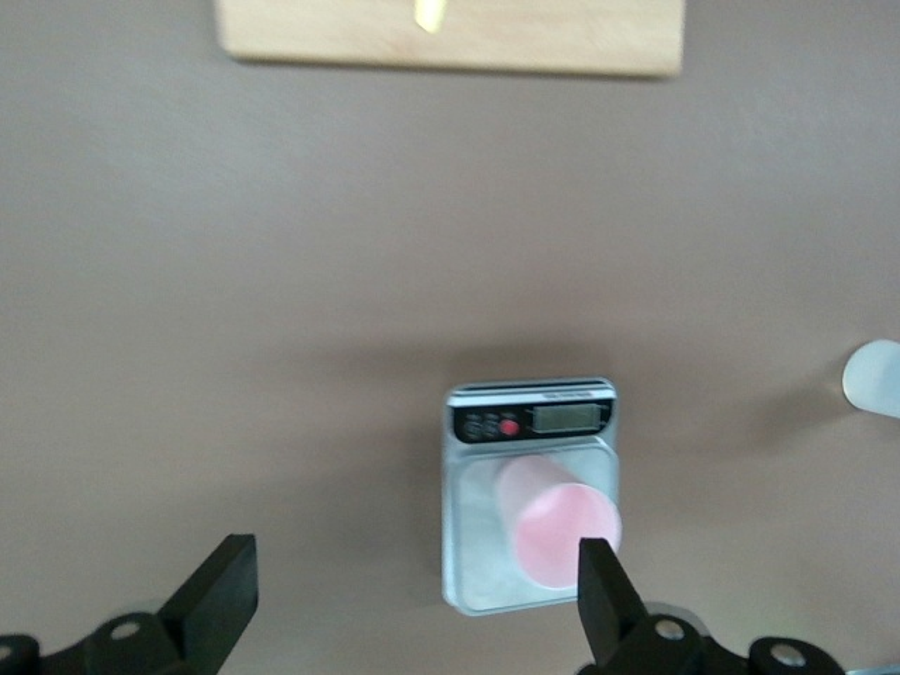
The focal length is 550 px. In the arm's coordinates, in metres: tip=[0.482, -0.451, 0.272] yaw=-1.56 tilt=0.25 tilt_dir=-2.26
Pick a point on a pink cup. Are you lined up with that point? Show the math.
Pink cup: pixel (577, 506)
Spot straight below the gripper: (374, 340)
Error right in the picture ~ 0.122 m
Error up in the picture ~ -0.094 m
Picture right, in the arm's axes = (cos(yaw), sin(yaw)) = (cos(-1.56), sin(-1.56)) = (0.011, -1.000)
Picture up, in the arm's axes = (-sin(yaw), cos(yaw)) = (1.000, 0.011)
Move = error right * picture right + error up * picture up = 0.122 * (0.011, -1.000) + (-0.094) * (1.000, 0.011) = (-0.093, -0.123) m
New position = tip + move = (0.482, -0.451) + (-0.093, -0.123) = (0.389, -0.574) m
Length of the move = sqrt((-0.093)**2 + (-0.123)**2) = 0.154 m
Lined up (within 0.02 m)? 0.154 >= 0.02, so no
